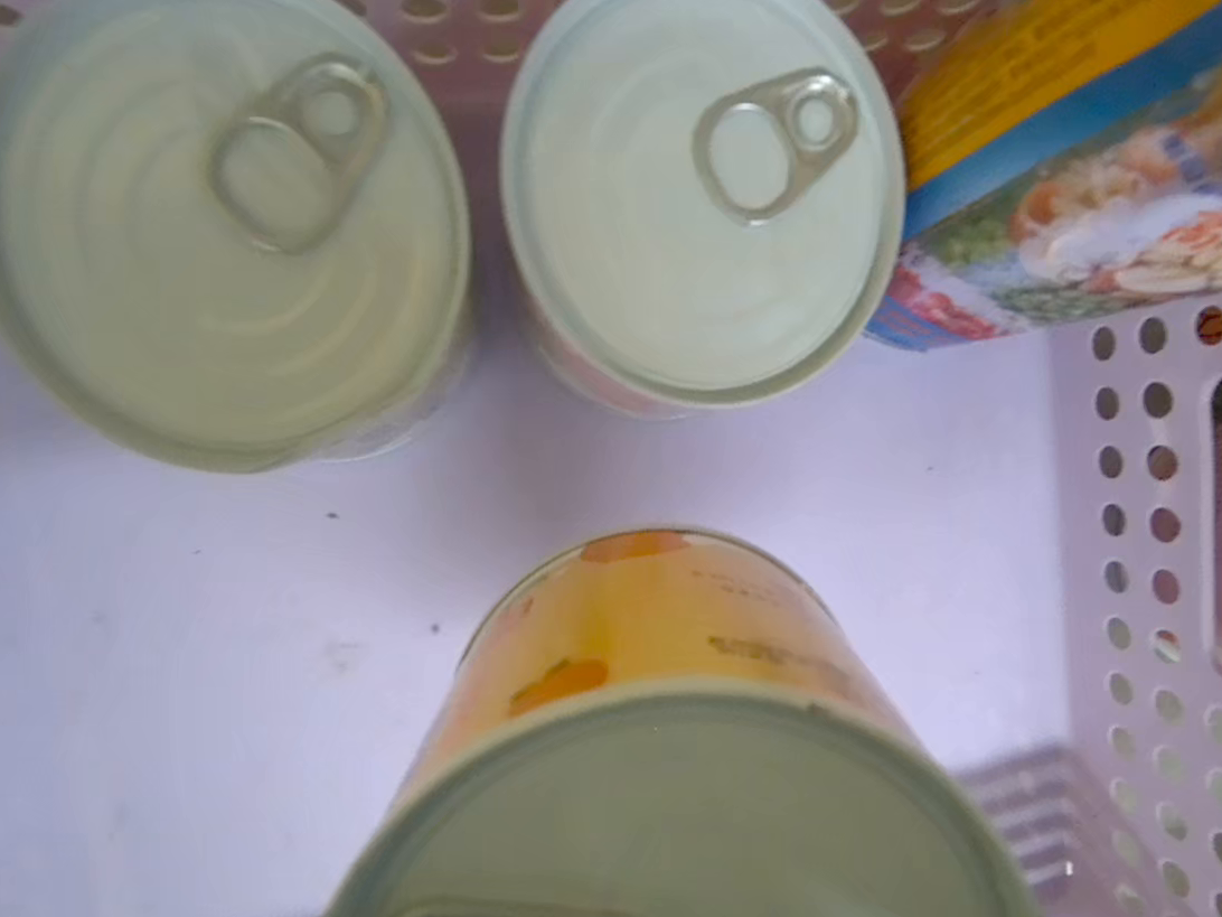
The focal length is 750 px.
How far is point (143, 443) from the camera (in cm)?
12.1
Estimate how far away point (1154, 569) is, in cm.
19.6
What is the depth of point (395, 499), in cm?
18.9
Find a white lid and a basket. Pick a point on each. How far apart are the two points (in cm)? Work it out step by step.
White lid: at (232, 353), depth: about 12.6 cm
Basket: at (16, 693), depth: about 17.5 cm
Gap across the image: about 10.2 cm
Depth gap = 17.5 - 12.6 = 4.9 cm
Straight-line distance = sqrt(gap across the image^2 + depth gap^2) = sqrt(10.2^2 + 4.9^2) = 11.3 cm
